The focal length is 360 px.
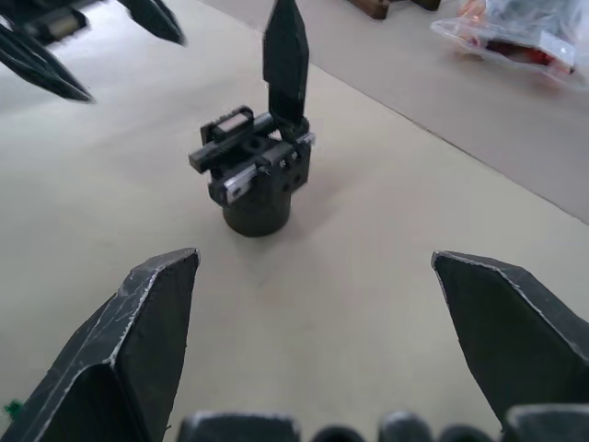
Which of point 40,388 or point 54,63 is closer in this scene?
point 40,388

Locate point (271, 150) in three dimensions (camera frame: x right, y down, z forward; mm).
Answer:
(-14, -40, 214)

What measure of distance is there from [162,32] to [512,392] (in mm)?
280

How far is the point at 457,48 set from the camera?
1.464 ft

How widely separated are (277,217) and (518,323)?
18.3 centimetres

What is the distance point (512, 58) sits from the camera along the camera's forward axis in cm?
38.8

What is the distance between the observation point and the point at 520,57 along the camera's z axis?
0.384 meters

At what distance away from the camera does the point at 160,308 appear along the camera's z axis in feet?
0.241

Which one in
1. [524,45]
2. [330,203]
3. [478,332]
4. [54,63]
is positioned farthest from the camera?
[524,45]

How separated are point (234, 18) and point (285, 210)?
32.6cm

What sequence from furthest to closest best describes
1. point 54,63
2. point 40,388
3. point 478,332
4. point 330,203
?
point 330,203 > point 54,63 > point 478,332 > point 40,388

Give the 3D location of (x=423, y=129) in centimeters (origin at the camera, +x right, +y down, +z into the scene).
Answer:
(12.2, -8.3, 34.0)

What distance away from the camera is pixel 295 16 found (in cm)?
17.4

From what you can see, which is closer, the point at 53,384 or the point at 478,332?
the point at 53,384

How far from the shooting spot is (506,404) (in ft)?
0.244

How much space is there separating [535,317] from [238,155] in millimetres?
184

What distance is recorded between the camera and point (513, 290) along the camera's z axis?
70mm

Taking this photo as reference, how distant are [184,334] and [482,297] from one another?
71 mm

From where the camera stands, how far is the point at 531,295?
68 mm

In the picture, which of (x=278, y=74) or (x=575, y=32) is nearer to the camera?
(x=278, y=74)

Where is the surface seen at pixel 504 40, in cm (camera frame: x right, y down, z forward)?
(22.5, -18.8, 38.1)

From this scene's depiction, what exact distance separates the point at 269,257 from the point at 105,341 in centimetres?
17.9

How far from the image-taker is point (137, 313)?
64 millimetres
